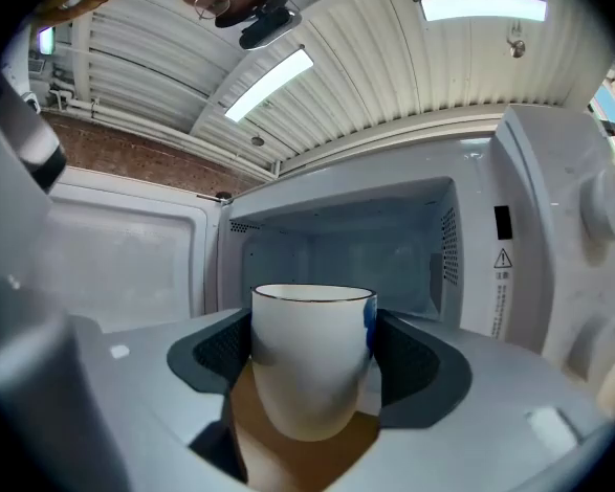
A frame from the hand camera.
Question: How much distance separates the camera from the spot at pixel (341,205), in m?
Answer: 0.153 m.

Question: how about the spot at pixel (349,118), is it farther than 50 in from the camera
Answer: Yep.

